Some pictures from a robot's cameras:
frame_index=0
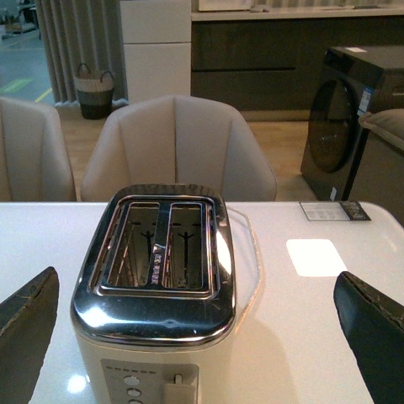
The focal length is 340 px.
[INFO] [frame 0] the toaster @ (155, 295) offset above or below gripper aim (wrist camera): down: 15.0 cm
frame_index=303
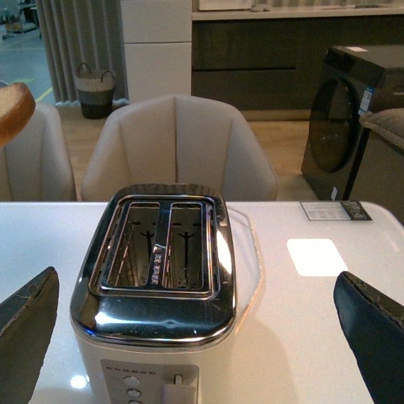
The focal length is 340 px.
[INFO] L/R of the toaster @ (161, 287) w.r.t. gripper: left
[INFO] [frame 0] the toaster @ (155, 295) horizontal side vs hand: left
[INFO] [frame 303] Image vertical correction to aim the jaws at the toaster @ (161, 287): down
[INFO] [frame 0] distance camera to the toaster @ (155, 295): 30.0 cm
